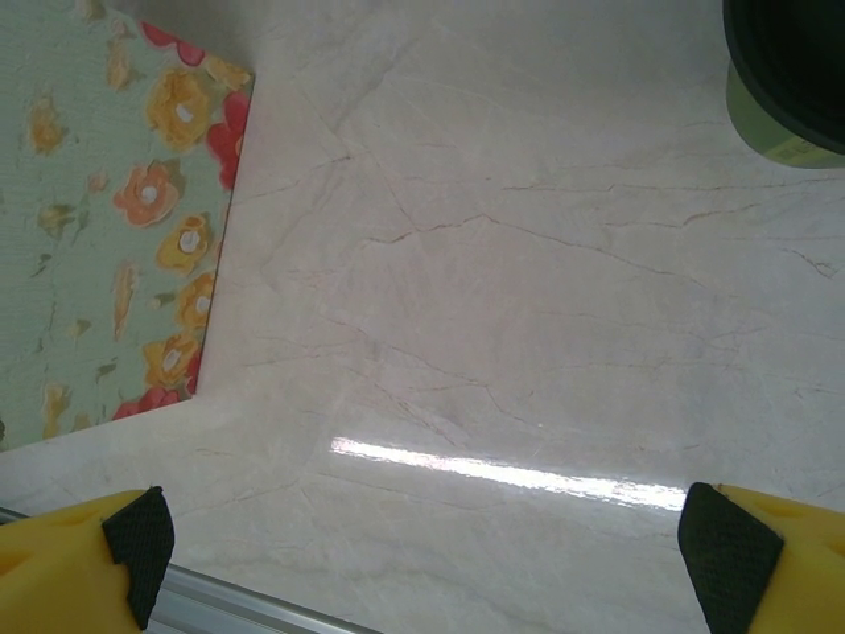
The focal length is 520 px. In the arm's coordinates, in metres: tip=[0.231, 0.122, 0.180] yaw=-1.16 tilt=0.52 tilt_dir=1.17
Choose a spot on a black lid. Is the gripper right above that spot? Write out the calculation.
Black lid: pixel (784, 42)
Where the gripper would land: (553, 361)
Offset right in the picture ≈ 0.064 m
Offset up in the picture ≈ 0.091 m
Picture right, in the arm's axes = (cos(yaw), sin(yaw)) = (cos(-1.16), sin(-1.16)) = (0.399, -0.917)
Picture up, in the arm's axes = (-sin(yaw), cos(yaw)) = (0.917, 0.399)
Move = offset right × picture right + offset up × picture up = 0.064 × (0.399, -0.917) + 0.091 × (0.917, 0.399) = (0.109, -0.022) m
Goal = tip + move = (0.231, 0.122) + (0.109, -0.022) = (0.340, 0.100) m
Length of the move = √(0.109² + (-0.022)²) = 0.111 m
Lined up (within 0.02 m)? 0.111 ≥ 0.02, so no
